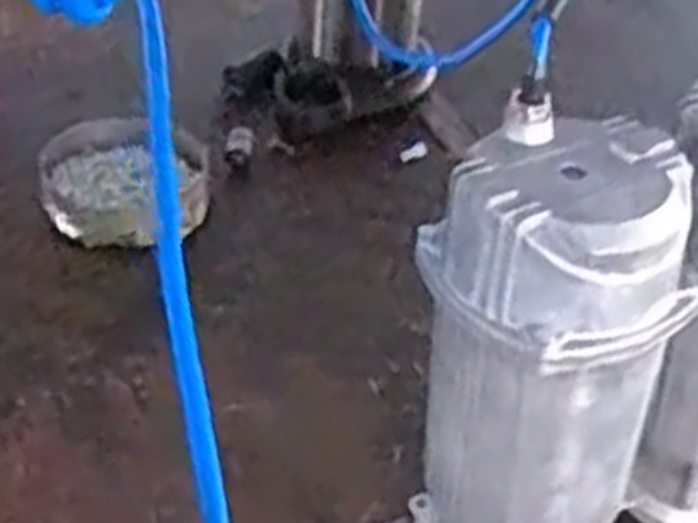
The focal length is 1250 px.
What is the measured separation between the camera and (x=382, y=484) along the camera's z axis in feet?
2.835

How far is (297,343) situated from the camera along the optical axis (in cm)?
98.1

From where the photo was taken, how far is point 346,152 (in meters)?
1.165

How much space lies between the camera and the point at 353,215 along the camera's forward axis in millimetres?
1088

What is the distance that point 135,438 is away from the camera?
893mm

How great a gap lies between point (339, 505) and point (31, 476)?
8.36 inches

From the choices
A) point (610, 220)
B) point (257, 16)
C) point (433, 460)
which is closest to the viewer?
point (610, 220)

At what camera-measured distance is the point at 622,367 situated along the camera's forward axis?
0.645 meters

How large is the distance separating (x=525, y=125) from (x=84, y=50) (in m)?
0.762

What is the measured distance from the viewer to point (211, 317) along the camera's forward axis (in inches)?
39.11

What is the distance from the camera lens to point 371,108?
1.197 m

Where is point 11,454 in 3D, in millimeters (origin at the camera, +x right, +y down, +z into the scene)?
(-234, 133, 873)

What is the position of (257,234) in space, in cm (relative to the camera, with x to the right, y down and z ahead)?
(-7.9, -2.4, 109.1)

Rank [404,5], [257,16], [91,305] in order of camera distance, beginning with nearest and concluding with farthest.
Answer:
[91,305], [404,5], [257,16]

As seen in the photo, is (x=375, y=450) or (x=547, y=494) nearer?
(x=547, y=494)

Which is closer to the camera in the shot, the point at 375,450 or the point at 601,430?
the point at 601,430

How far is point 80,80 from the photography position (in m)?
1.322

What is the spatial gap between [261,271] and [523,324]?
0.459 m

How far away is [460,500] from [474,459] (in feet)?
0.132

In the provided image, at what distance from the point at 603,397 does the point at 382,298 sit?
36.2 centimetres

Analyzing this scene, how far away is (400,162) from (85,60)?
38.2cm

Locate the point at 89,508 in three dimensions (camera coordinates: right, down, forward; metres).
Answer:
(-0.173, 0.165, 0.837)

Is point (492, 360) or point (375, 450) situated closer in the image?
point (492, 360)
